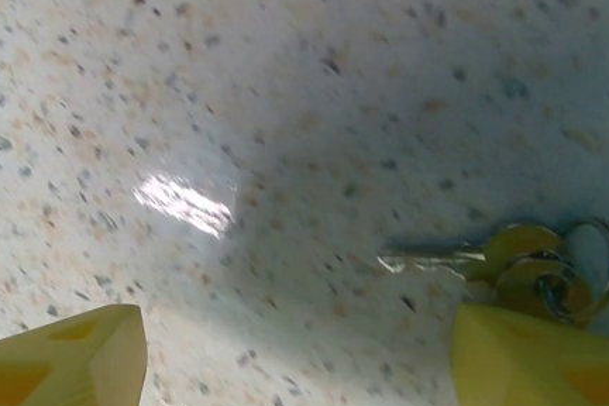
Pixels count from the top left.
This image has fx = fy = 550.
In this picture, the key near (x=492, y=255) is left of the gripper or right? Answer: right
